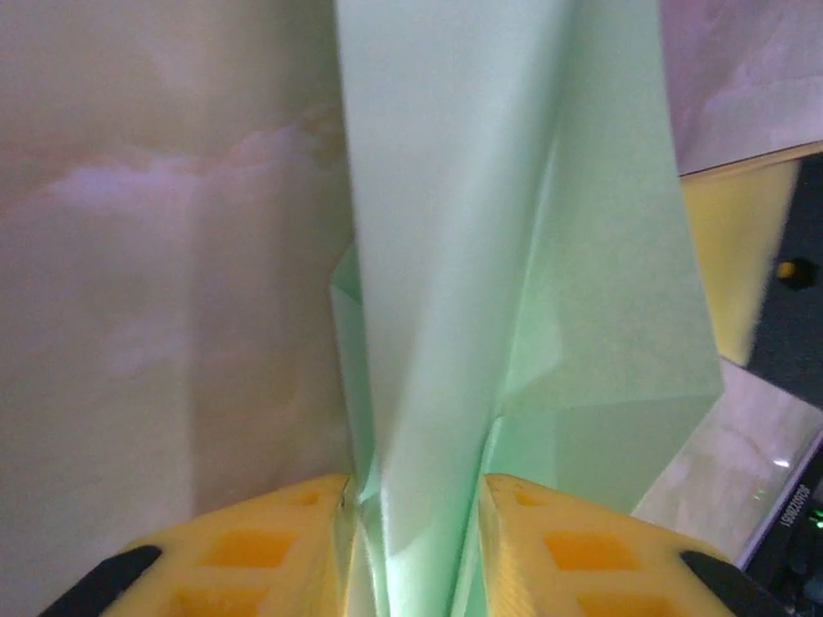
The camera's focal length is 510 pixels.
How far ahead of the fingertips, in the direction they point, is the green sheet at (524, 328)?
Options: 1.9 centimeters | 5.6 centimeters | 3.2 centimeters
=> 3.2 centimeters
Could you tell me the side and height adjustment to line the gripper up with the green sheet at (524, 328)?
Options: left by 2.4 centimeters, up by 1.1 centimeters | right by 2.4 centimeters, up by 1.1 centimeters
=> right by 2.4 centimeters, up by 1.1 centimeters
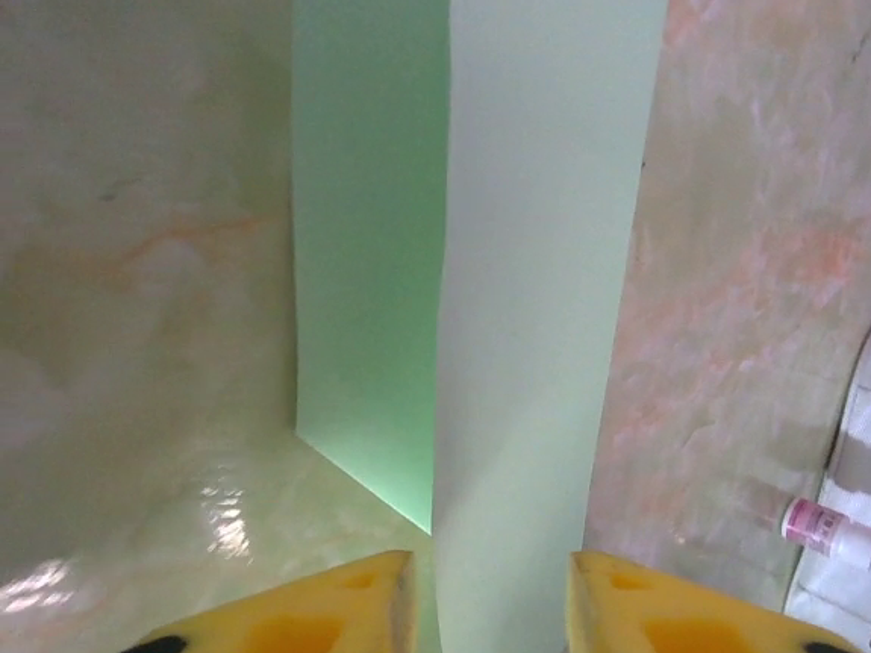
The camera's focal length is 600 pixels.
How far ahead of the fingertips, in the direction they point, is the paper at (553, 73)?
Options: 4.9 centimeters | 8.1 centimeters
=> 8.1 centimeters
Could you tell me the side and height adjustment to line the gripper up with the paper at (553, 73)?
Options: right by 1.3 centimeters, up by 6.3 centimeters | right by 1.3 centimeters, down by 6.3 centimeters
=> right by 1.3 centimeters, up by 6.3 centimeters
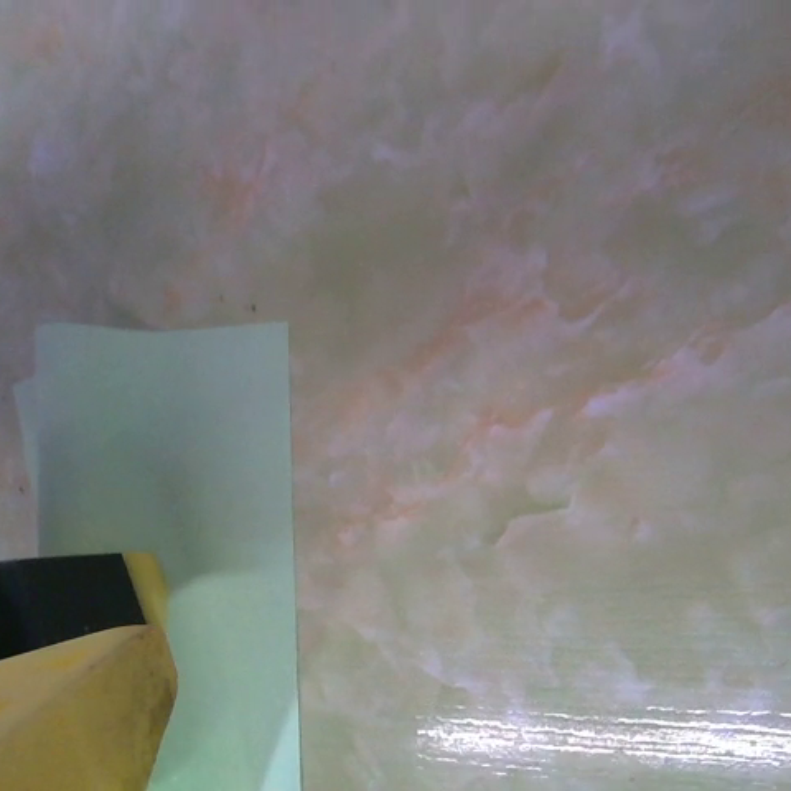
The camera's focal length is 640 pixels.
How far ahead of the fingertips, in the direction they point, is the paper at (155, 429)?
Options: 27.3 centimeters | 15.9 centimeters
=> 15.9 centimeters
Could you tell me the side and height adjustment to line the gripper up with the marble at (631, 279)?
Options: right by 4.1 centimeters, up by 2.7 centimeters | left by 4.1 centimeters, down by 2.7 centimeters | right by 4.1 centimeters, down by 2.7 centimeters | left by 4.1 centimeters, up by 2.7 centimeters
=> right by 4.1 centimeters, up by 2.7 centimeters
